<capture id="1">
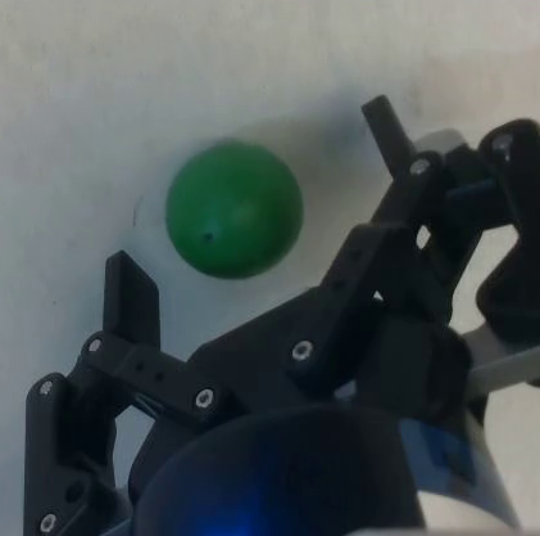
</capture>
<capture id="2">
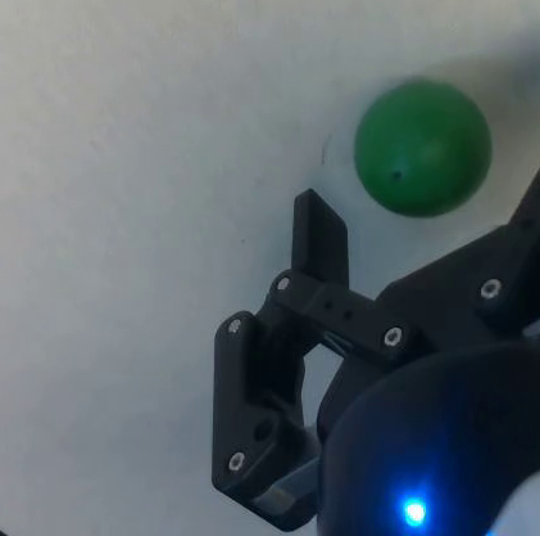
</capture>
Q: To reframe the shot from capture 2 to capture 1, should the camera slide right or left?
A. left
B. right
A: B
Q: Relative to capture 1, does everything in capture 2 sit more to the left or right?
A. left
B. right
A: B
